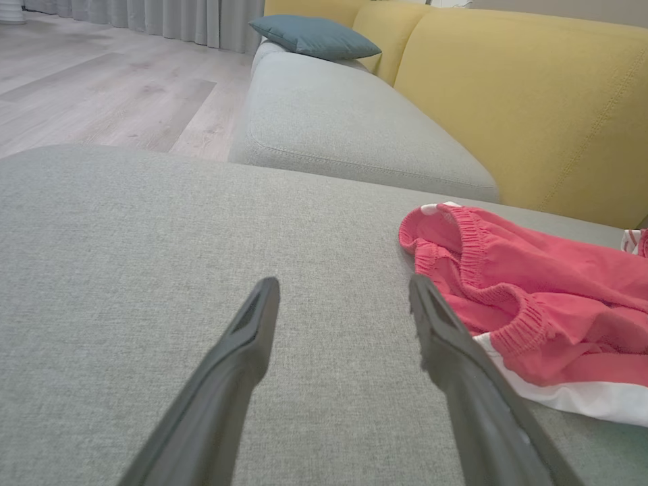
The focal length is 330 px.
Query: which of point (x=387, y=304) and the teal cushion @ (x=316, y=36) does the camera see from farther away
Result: the teal cushion @ (x=316, y=36)
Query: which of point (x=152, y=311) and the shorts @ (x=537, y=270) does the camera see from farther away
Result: the shorts @ (x=537, y=270)
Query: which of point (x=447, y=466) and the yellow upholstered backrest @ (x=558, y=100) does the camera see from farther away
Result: the yellow upholstered backrest @ (x=558, y=100)
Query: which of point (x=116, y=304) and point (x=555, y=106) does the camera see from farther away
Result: point (x=555, y=106)
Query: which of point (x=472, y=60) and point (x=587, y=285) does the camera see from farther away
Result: point (x=472, y=60)
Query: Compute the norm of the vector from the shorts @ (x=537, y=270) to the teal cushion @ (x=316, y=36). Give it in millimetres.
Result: roughly 1595 mm
